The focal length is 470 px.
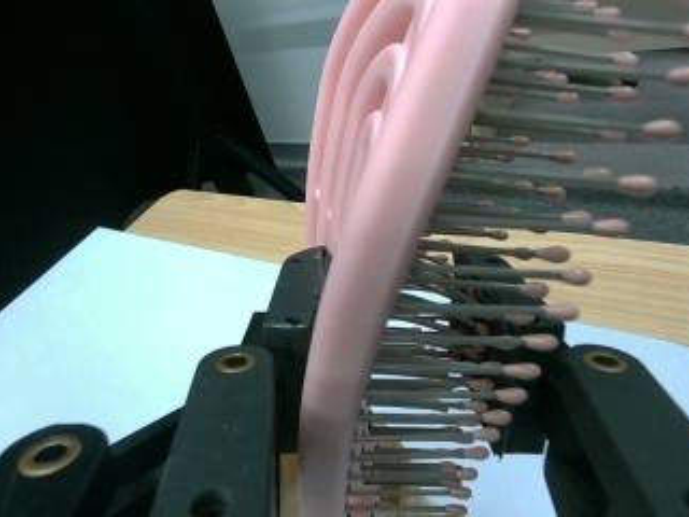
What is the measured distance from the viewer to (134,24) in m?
1.220

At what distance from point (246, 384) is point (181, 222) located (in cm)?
46.6

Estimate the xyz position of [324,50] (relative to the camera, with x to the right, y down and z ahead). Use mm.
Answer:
(-60, -614, 1381)

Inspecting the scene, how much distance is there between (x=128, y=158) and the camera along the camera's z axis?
138.2 centimetres

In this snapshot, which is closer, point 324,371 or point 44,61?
point 324,371

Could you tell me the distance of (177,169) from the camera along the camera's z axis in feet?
5.085

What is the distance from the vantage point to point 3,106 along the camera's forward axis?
106.2 cm

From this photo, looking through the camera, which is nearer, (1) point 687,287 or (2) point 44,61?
(1) point 687,287

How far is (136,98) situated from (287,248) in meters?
1.200

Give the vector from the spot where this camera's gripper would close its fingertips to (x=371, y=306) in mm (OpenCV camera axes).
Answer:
(-7, -1, -56)

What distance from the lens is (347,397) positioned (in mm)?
61

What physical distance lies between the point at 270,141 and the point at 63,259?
1.373 metres

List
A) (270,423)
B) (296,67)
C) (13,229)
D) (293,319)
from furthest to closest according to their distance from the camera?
(296,67) > (13,229) > (293,319) > (270,423)

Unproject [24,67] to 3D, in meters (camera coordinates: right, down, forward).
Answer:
(-0.746, -0.445, 1.093)

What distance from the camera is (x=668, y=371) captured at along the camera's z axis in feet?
0.747

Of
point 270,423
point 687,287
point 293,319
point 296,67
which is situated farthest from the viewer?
point 296,67

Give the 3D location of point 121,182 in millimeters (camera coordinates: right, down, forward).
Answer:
(-653, -224, 1376)

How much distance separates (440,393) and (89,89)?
4.704 ft

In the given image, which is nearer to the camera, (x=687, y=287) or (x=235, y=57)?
(x=687, y=287)

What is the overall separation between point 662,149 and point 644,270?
1.290 metres

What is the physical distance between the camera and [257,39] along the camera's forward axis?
1.466m

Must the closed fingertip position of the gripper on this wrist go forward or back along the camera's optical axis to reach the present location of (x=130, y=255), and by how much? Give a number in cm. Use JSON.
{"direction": "forward", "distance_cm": 33.0}

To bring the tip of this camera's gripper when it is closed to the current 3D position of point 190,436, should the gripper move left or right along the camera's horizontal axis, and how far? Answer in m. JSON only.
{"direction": "left", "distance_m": 0.029}

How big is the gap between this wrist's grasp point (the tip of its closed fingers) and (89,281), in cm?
39.9

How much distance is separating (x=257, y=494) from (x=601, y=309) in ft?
0.953

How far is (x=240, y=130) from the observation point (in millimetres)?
1446

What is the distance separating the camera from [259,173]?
150.5 centimetres
